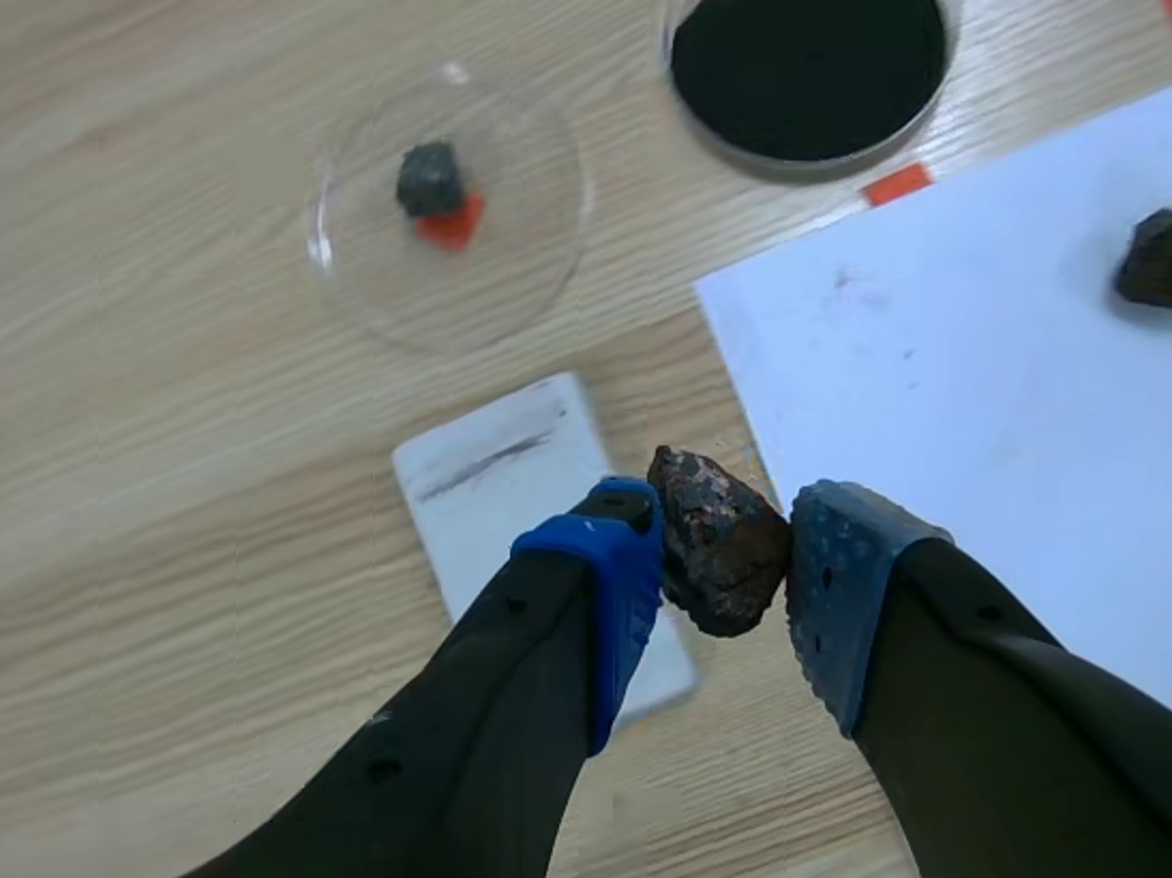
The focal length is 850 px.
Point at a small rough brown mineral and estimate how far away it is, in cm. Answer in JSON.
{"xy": [725, 536], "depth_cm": 13.1}
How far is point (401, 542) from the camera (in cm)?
26.3
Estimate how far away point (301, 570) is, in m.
0.266
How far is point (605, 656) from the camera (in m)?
0.119
